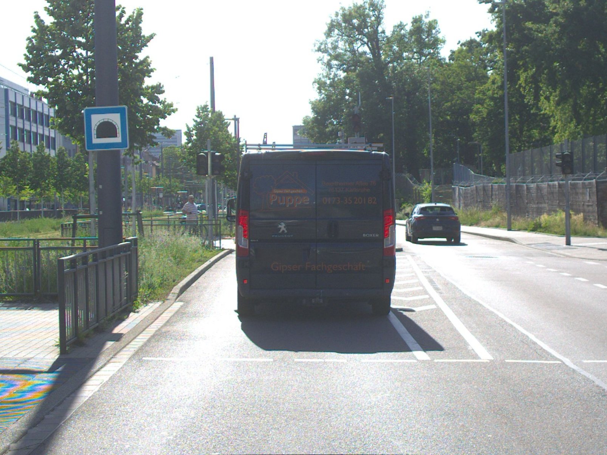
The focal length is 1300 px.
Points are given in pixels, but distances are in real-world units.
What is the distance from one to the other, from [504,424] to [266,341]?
17.6 feet

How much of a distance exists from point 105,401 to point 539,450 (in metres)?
3.50

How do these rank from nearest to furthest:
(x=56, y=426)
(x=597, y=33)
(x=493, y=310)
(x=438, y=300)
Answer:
(x=56, y=426) → (x=493, y=310) → (x=438, y=300) → (x=597, y=33)

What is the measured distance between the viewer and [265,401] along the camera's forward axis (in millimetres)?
10152

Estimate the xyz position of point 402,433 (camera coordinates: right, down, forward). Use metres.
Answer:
(0.66, 1.37, 8.71)

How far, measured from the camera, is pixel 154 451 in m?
8.15

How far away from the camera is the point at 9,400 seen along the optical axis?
32.4ft

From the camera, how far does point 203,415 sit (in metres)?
9.50

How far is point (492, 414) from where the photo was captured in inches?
376

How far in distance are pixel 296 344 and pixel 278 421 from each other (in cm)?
469

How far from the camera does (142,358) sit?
12695 mm

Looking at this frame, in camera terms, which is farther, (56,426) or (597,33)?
(597,33)

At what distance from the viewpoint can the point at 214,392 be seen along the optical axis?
10.6 metres

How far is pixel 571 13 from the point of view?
6552 centimetres

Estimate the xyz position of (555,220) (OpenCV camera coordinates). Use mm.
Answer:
(10807, -275, 55807)

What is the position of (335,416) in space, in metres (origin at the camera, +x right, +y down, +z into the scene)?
(0.23, 1.37, 9.43)

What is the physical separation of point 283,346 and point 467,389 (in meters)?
3.54

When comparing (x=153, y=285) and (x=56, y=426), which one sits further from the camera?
(x=153, y=285)

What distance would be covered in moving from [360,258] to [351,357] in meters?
2.92

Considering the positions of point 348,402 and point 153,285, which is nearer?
point 348,402

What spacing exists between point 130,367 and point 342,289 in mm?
4455

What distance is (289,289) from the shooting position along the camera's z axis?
15.8m

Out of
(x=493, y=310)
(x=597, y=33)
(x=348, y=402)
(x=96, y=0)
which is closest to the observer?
(x=348, y=402)
